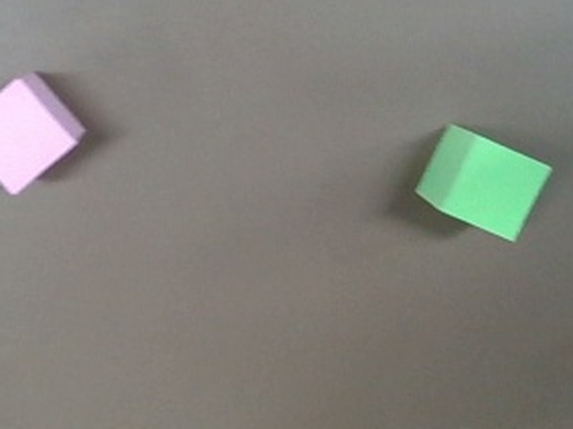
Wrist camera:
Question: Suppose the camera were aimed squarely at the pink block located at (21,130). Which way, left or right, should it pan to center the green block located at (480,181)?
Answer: right

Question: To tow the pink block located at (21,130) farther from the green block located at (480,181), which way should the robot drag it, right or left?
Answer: left

